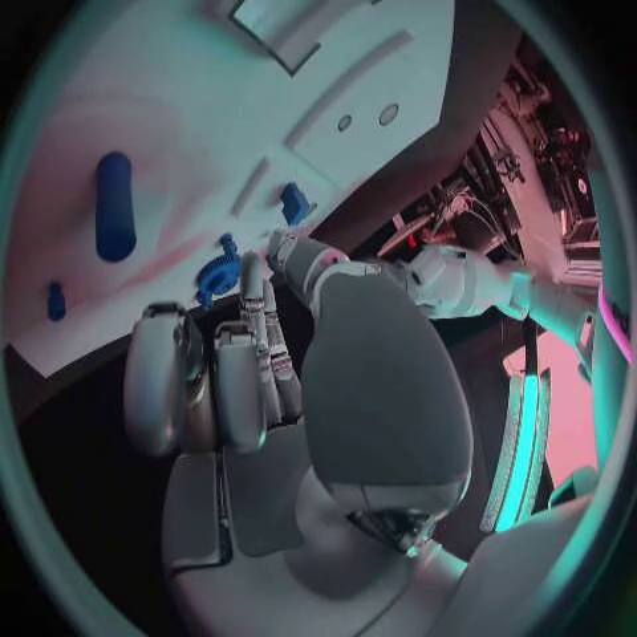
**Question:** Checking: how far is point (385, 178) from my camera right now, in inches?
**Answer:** That's 9.7 inches.

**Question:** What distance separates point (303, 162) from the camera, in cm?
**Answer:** Estimated at 13.1 centimetres.

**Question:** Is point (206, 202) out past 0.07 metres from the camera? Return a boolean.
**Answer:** True

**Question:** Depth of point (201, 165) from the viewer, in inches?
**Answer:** 3.2 inches, roughly.

